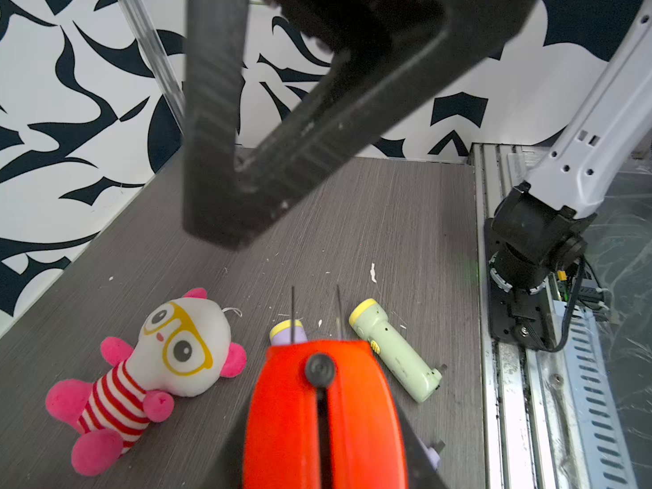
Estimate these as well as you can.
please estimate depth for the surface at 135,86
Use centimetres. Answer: About 65.7cm from the camera.
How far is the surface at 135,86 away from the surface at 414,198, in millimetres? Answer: About 665mm.
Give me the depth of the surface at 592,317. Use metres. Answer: Roughly 0.404m from the viewpoint.
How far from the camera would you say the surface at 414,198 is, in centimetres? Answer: It's about 57.3cm away.
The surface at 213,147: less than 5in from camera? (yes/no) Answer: yes
